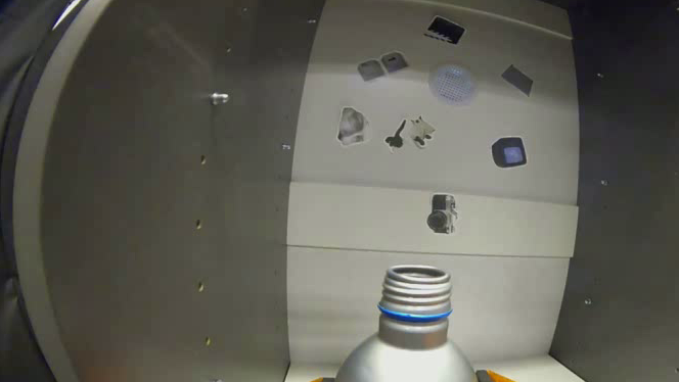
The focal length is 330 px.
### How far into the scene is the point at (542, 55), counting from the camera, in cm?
35.9 centimetres

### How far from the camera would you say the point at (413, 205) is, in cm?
36.0 centimetres

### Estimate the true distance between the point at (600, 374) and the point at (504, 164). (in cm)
31.6 centimetres

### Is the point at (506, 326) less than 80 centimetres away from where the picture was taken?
Yes

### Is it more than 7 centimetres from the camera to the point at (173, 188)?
Yes

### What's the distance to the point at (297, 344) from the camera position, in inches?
14.1 inches

